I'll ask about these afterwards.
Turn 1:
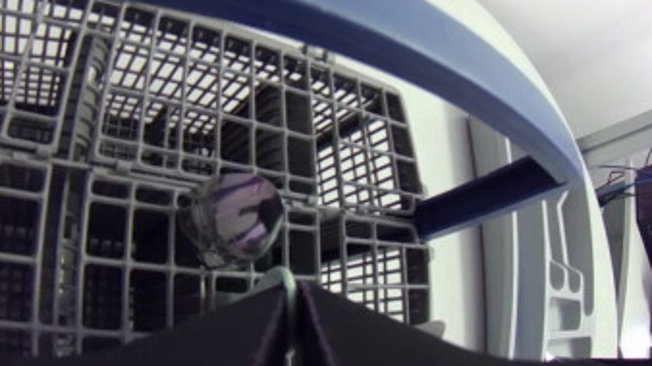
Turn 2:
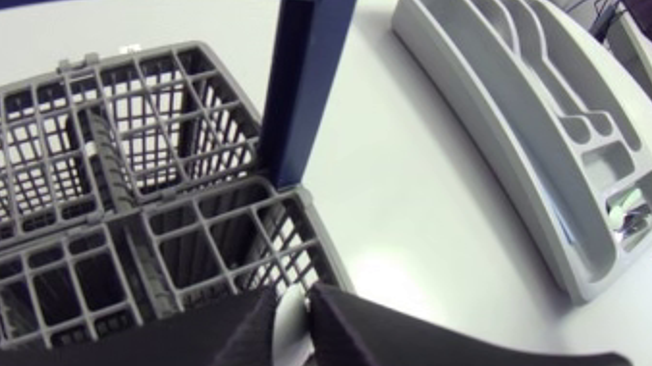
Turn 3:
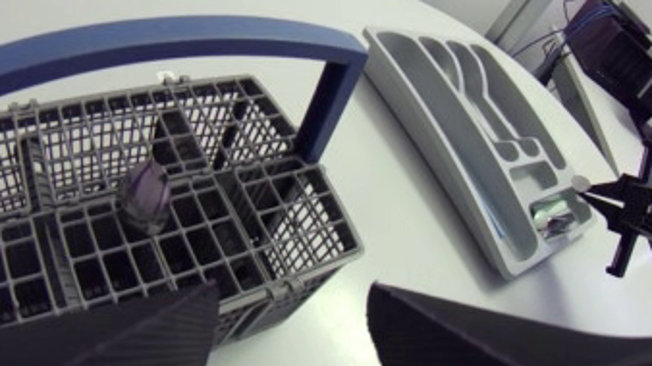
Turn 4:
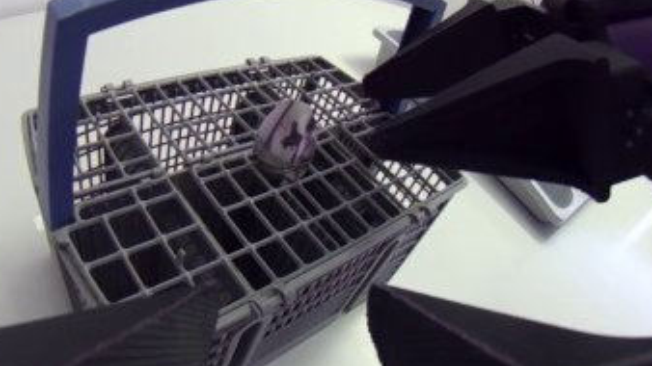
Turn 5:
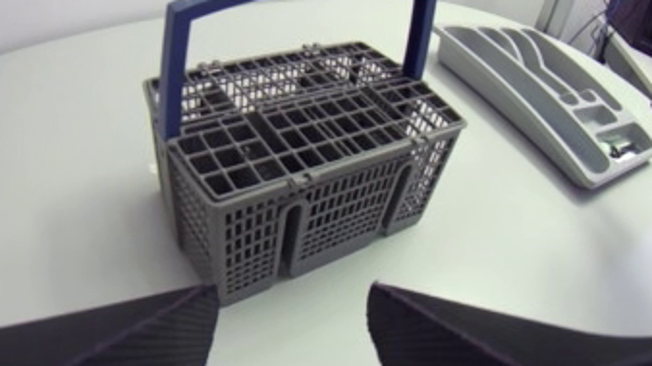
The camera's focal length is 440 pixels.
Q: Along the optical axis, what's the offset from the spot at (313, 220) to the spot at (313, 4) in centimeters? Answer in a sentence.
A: The difference in camera distance, the spot at (313, 4) minus the spot at (313, 220), is 48.6 cm.
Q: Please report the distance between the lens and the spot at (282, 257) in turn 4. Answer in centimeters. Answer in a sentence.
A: The depth of the spot at (282, 257) in turn 4 is 18.4 cm.
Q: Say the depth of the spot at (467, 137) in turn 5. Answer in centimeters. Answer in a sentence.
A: The distance between the lens and the spot at (467, 137) in turn 5 is 53.7 cm.
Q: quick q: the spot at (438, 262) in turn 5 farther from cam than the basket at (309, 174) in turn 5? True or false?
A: true
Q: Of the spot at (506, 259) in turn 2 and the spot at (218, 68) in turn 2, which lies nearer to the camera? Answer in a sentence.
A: From the camera's viewpoint, the closer of the spot at (506, 259) in turn 2 and the spot at (218, 68) in turn 2 is the spot at (218, 68) in turn 2.
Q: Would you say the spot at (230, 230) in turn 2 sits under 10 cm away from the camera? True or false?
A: false
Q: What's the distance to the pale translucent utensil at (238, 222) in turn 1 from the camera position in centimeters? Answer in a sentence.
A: The pale translucent utensil at (238, 222) in turn 1 sits 11.9 cm from the camera.
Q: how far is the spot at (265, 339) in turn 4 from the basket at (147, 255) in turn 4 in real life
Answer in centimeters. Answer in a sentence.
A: The 3D distance between the basket at (147, 255) in turn 4 and the spot at (265, 339) in turn 4 comes to 8.6 cm.
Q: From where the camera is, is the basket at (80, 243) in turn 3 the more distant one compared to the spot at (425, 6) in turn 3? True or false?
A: false
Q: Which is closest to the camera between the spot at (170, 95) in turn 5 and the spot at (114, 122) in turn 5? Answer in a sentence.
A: Of the spot at (170, 95) in turn 5 and the spot at (114, 122) in turn 5, the one in front from the camera's view is the spot at (170, 95) in turn 5.
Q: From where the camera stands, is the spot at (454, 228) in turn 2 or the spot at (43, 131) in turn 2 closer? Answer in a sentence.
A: Out of the spot at (454, 228) in turn 2 and the spot at (43, 131) in turn 2, closest to the camera is the spot at (43, 131) in turn 2.
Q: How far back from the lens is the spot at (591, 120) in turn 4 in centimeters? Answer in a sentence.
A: The camera depth at the spot at (591, 120) in turn 4 is 11.5 cm.
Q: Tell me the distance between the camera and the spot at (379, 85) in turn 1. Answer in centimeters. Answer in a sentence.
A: Looking through the camera, the spot at (379, 85) in turn 1 is about 22.3 cm away.
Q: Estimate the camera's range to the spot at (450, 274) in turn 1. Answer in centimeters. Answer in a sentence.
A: The spot at (450, 274) in turn 1 has a depth from the camera of 40.9 cm.
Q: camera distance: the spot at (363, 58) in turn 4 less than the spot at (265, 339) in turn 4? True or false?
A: false
